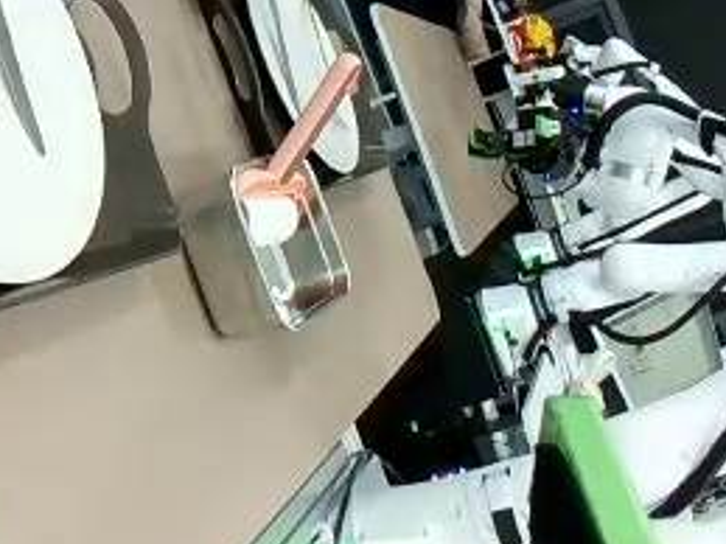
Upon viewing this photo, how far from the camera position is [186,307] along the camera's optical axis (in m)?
0.69

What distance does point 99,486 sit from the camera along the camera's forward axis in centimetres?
53.1

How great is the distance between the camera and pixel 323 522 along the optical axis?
1149 mm

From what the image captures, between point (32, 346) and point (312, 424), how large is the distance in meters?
0.35

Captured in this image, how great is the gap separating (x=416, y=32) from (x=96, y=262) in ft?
6.87

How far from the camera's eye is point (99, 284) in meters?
0.59

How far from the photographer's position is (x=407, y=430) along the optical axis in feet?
7.62

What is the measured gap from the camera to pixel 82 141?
58.5 centimetres

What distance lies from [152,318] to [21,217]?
15.2 centimetres

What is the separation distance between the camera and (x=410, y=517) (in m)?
1.18

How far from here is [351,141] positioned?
1.14m

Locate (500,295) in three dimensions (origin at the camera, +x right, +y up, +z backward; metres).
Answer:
(0.317, -0.058, -2.336)

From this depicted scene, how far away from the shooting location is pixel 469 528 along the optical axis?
3.818 ft

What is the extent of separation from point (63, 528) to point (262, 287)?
245mm

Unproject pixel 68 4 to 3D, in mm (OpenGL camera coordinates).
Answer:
(-193, 175, -636)

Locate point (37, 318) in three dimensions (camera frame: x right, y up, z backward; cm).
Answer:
(-17.2, -2.7, -52.5)
